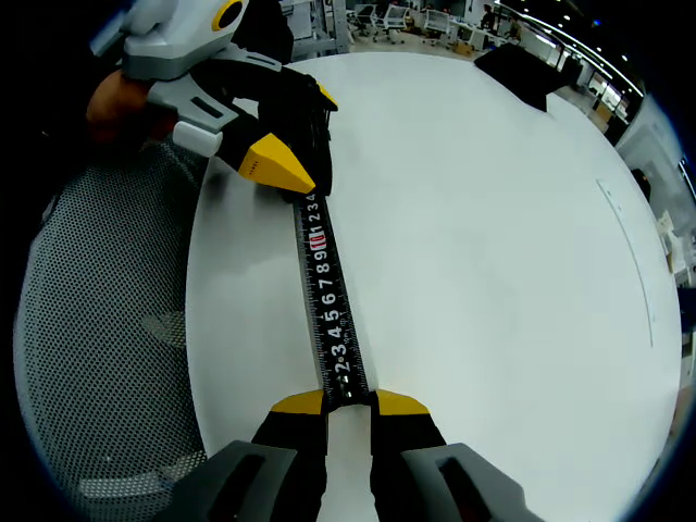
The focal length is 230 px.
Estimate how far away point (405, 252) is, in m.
0.15
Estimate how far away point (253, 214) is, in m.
0.17
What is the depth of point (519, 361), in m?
0.12
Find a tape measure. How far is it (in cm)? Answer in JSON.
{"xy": [332, 328], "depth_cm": 12.2}
